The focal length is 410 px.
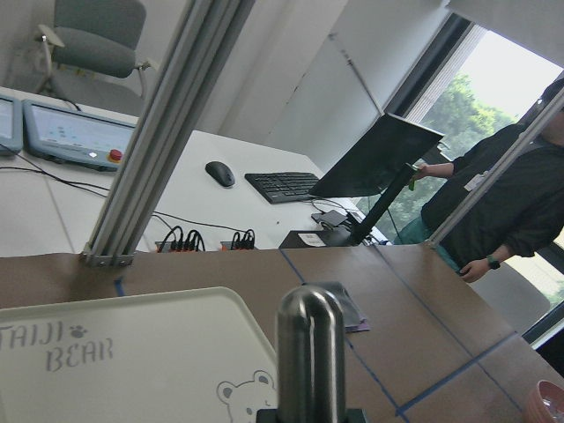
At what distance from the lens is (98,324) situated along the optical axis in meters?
0.487

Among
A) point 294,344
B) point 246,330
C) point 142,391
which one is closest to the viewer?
point 294,344

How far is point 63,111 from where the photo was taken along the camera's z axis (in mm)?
994

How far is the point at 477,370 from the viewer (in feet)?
2.862

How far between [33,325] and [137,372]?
12.4cm

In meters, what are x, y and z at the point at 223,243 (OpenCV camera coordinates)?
(-0.136, 0.069, 0.945)

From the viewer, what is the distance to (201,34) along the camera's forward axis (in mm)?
422

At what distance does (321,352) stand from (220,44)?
1.356 feet

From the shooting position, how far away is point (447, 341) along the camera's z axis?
89.7cm

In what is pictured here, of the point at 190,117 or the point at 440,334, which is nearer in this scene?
the point at 190,117

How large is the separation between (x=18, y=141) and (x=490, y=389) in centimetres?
107.5

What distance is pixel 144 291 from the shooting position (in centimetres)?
57.6

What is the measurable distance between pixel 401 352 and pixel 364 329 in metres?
0.086

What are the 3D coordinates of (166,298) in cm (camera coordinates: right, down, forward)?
(-15.8, 11.6, 56.2)

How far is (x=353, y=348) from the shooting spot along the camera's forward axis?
0.714 metres

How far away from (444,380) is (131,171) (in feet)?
2.207

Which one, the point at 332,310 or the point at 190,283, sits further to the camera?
the point at 190,283

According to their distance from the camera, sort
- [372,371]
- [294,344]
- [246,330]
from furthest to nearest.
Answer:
[372,371]
[246,330]
[294,344]

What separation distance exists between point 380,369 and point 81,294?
0.491 m

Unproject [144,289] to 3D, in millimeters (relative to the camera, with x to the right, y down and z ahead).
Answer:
(-193, 107, 577)

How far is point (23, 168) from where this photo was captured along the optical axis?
30.80 inches

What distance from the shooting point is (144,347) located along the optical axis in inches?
19.53

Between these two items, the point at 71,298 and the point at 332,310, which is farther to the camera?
the point at 71,298
